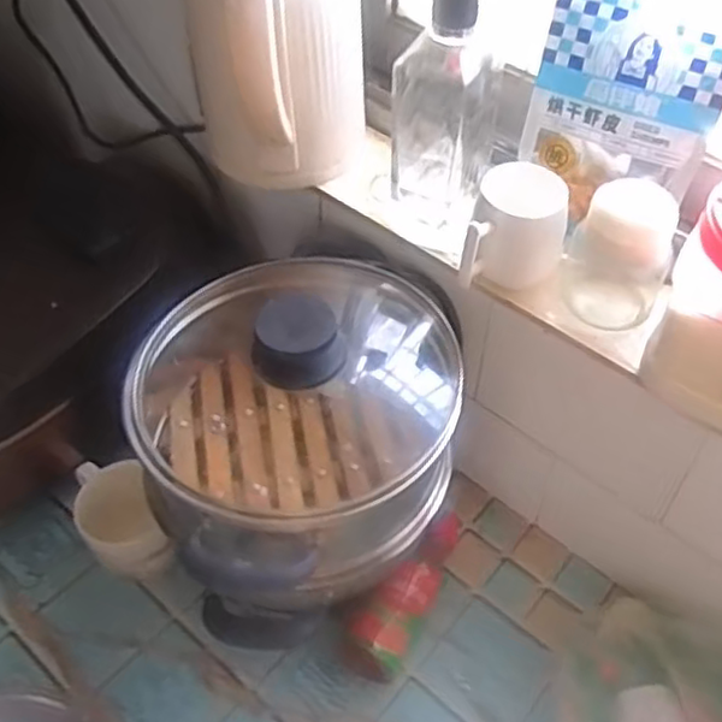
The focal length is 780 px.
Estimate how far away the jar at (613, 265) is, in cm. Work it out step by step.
Opposite edges: (651, 180), (587, 326)
Physical span ≈ 12.4 cm
Span in pixels = √((651 - 587)² + (326 - 180)²) = 159 px
Depth = focal length × physical span / span in pixels = 780 × 12.4 / 159 = 60.8 cm
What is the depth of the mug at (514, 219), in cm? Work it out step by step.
Opposite edges: (535, 164), (503, 292)
Physical span ≈ 10.5 cm
Span in pixels = √((535 - 503)² + (292 - 164)²) = 132 px
Depth = focal length × physical span / span in pixels = 780 × 10.5 / 132 = 62.0 cm
